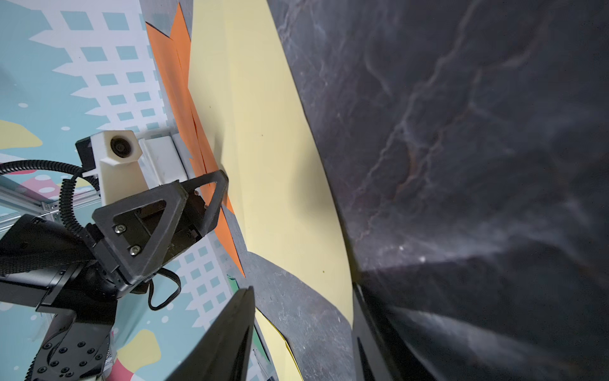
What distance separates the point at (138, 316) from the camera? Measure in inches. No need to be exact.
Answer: Around 28 inches.
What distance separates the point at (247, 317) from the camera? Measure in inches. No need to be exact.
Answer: Around 4 inches.
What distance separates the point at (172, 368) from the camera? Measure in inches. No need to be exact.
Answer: Around 28 inches.
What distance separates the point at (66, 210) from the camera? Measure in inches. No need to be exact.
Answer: Around 9 inches.
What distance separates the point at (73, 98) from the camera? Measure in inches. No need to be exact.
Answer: Around 18 inches.
